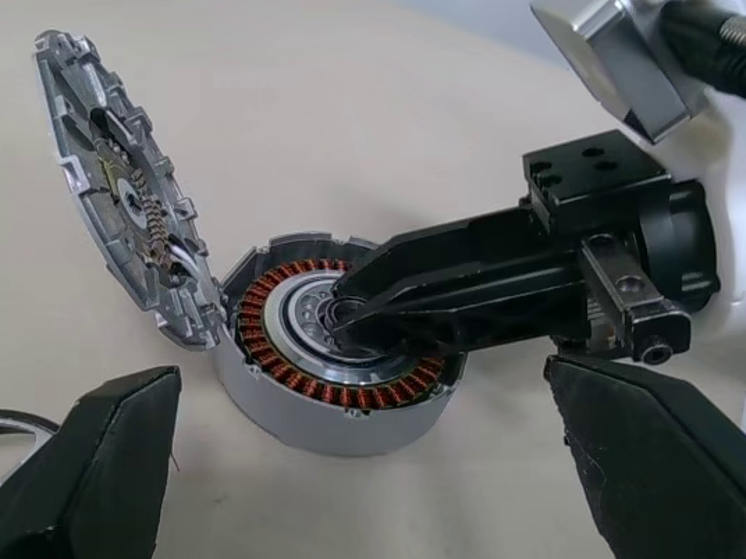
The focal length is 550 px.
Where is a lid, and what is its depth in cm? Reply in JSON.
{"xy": [137, 212], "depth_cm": 14.0}
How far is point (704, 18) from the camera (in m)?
0.103
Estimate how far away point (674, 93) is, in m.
0.118
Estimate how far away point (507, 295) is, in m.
0.148
